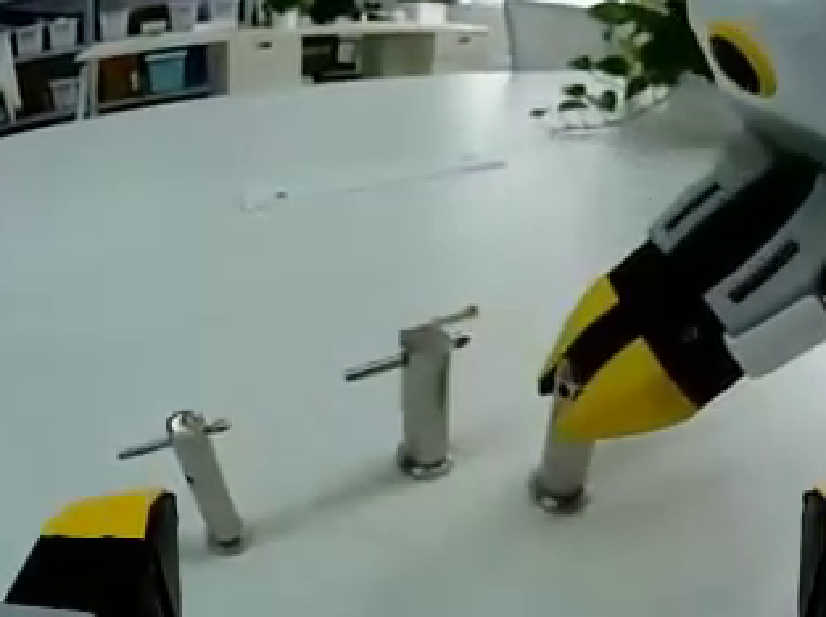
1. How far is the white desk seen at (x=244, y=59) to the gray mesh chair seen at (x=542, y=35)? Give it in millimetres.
roughly 1754 mm
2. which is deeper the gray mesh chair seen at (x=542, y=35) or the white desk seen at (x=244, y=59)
the white desk
